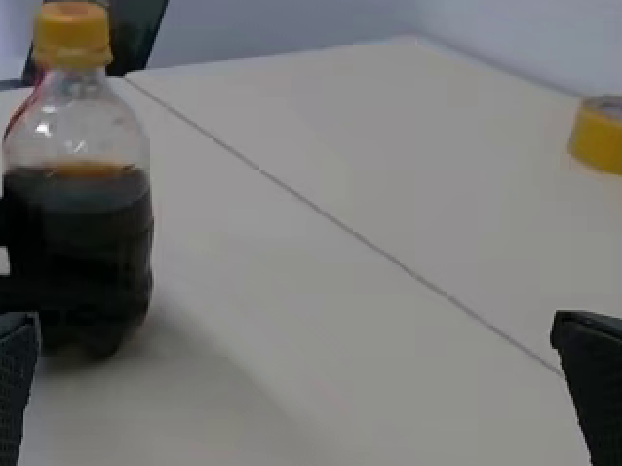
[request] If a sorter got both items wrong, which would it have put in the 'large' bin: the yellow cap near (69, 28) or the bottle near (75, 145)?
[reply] the yellow cap
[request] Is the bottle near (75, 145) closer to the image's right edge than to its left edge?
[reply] no
